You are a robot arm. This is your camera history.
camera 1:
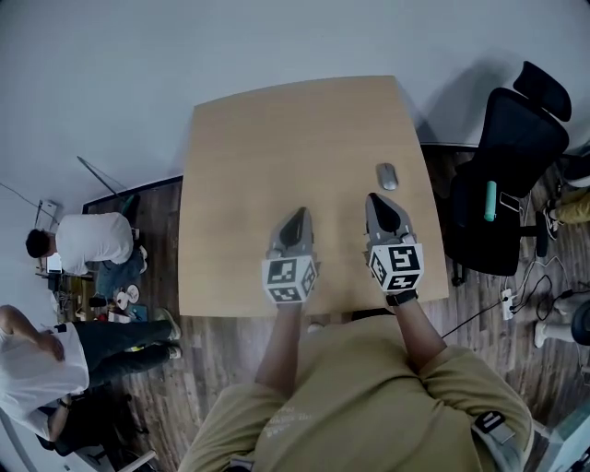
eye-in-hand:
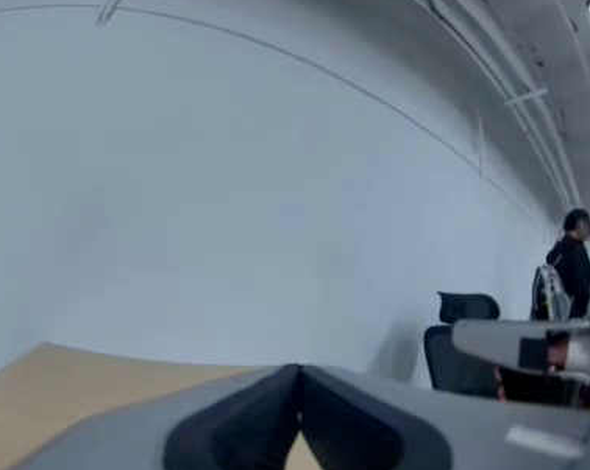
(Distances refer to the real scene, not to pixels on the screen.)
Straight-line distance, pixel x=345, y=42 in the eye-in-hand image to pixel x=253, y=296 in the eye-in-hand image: 1.56 metres.
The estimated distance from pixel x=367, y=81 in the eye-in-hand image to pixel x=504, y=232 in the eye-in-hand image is 2.01 metres.
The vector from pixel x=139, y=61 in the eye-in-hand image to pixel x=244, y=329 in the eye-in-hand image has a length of 1.16 metres.
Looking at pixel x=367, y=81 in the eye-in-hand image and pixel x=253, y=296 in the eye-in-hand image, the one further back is pixel x=367, y=81 in the eye-in-hand image.
